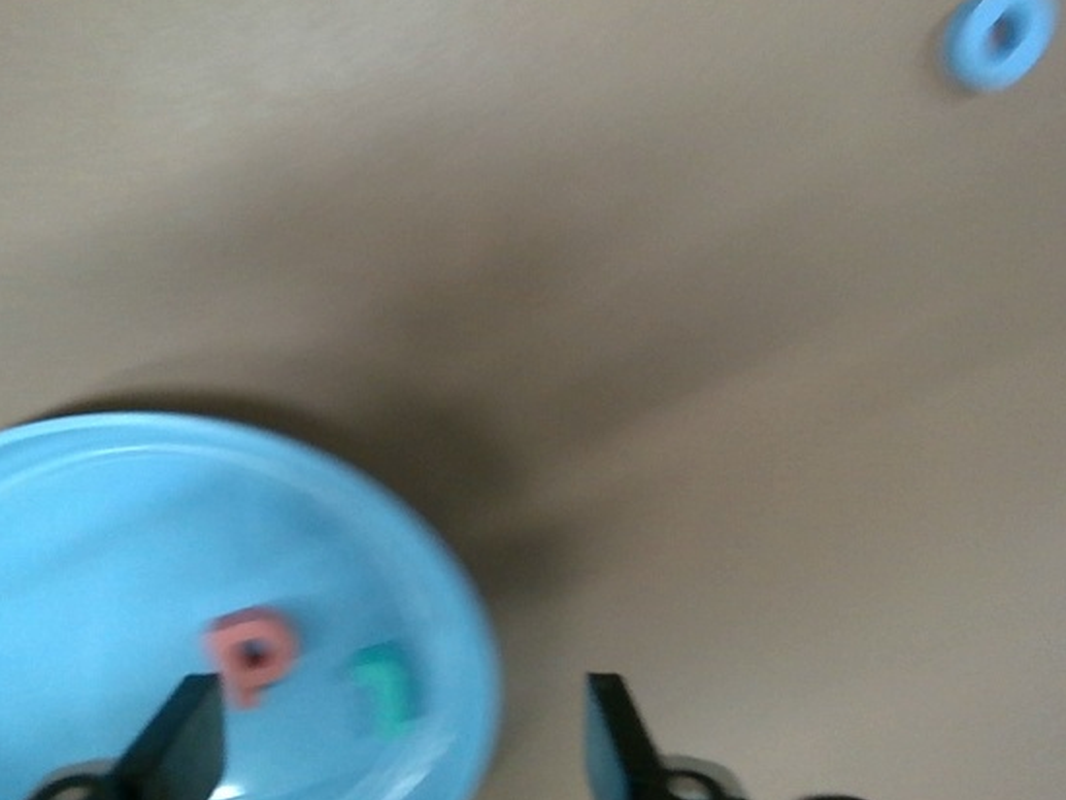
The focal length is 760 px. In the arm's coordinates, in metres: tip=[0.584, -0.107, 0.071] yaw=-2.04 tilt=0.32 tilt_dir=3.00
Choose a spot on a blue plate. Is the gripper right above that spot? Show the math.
Blue plate: pixel (26, 591)
Spot straight below the gripper: (394, 551)
Error right in the image ≈ -0.111 m
Error up in the image ≈ -0.013 m
Image right, in the arm's axes = (cos(yaw), sin(yaw)) = (cos(-2.04), sin(-2.04)) = (-0.452, -0.892)
Image up, in the arm's axes = (-sin(yaw), cos(yaw)) = (0.892, -0.452)
Move = error right * image right + error up * image up = -0.111 * (-0.452, -0.892) + (-0.013) * (0.892, -0.452) = (0.039, 0.105) m
Goal = tip + move = (0.584, -0.107) + (0.039, 0.105) = (0.623, -0.002) m
Length of the move = sqrt(0.039^2 + 0.105^2) = 0.112 m
Lined up (within 0.02 m)? 0.112 >= 0.02, so no
